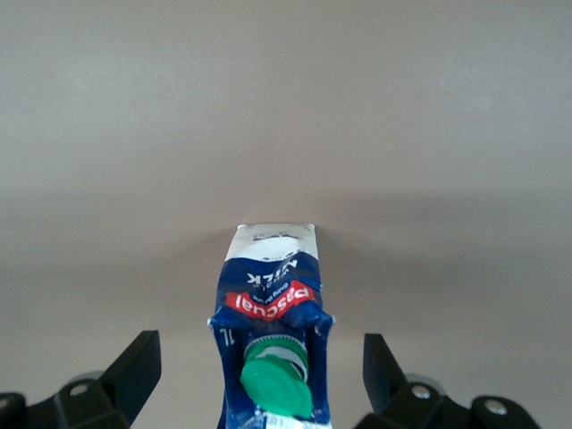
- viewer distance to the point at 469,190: 0.33 m
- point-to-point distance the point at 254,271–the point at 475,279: 0.25 m
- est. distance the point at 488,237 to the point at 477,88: 0.14 m
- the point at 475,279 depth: 0.35 m
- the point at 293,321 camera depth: 0.17 m
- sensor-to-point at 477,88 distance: 0.31 m
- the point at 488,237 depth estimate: 0.34 m
